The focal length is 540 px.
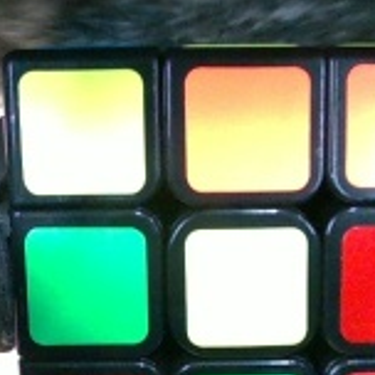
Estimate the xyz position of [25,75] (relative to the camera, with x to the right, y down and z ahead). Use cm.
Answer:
(-2.3, -1.6, 7.5)

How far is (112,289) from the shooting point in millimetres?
80

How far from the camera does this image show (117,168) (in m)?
0.077

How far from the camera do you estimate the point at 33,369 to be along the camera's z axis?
8.1 cm

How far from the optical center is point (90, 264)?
79mm

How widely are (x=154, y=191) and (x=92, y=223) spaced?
1.0cm

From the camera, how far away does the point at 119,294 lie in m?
0.080

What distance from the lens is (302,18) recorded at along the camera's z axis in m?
0.085

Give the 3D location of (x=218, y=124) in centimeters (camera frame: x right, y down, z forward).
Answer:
(0.4, -0.9, 7.5)

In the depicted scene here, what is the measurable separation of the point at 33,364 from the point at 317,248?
4.5 centimetres

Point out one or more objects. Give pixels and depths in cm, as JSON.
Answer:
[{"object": "colour-tiled cube", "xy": [245, 264], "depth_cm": 7.8}]

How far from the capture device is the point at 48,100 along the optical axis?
0.075 metres

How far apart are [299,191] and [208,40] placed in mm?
33

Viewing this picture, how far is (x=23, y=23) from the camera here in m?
0.087
